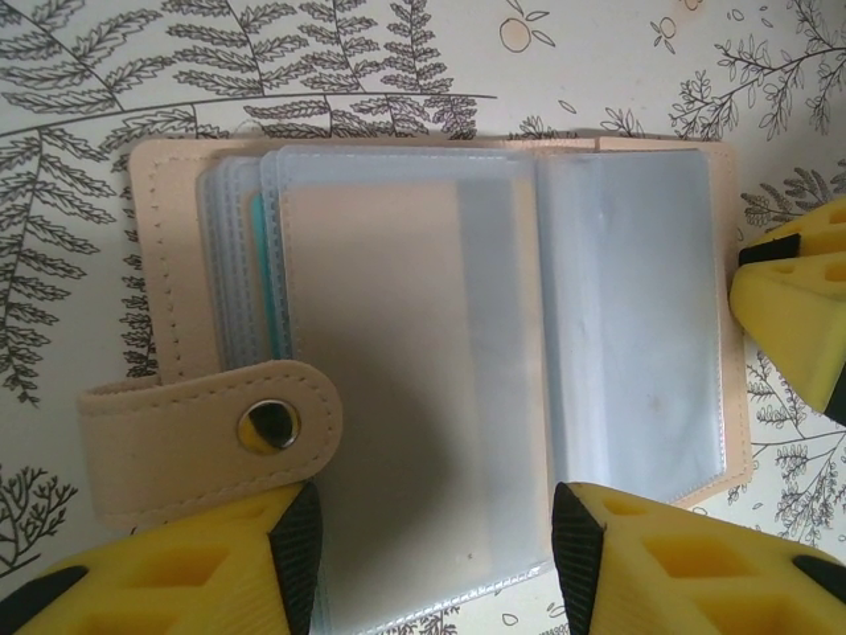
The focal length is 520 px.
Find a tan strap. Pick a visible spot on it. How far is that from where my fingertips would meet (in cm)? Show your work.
Where the fingertips would meet: at (437, 506), depth ≈ 9.4 cm
Tan strap: at (168, 459), depth ≈ 8.2 cm
Forward = object depth - fingertip depth = 8.2 - 9.4 = -1.2 cm
Right of the fingertips ≈ -4.3 cm
Down from the fingertips ≈ -1.2 cm
Total distance = sqrt(forward^2 + right^2 + down^2) = sqrt((-1.2)^2 + (-4.3)^2 + (-1.2)^2) = 4.6 cm
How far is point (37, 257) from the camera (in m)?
0.085
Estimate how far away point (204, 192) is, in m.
0.092
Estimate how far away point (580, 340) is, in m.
0.126
